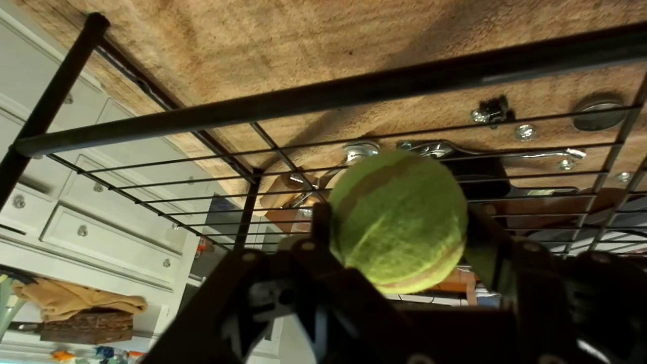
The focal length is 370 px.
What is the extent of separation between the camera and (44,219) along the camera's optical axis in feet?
4.51

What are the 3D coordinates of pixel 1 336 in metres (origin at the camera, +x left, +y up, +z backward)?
(1.231, -0.584, -1.412)

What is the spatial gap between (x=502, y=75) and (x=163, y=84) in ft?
1.16

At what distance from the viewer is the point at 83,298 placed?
5.133 feet

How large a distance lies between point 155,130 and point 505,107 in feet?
1.06

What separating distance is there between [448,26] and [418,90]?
168mm

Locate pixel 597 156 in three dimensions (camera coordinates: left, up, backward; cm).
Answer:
(-31.1, 3.1, -42.4)

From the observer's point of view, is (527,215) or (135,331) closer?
(527,215)

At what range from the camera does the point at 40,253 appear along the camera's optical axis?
1.38 m

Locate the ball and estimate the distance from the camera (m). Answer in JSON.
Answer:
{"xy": [399, 222], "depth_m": 0.144}

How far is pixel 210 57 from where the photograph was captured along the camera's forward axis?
37.0 cm

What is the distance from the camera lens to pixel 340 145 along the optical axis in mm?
466

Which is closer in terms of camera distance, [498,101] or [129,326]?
[498,101]

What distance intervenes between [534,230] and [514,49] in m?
0.51

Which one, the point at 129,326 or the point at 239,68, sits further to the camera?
the point at 129,326

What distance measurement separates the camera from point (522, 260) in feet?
0.37

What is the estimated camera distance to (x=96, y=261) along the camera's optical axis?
5.175ft

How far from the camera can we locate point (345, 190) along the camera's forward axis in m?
0.16
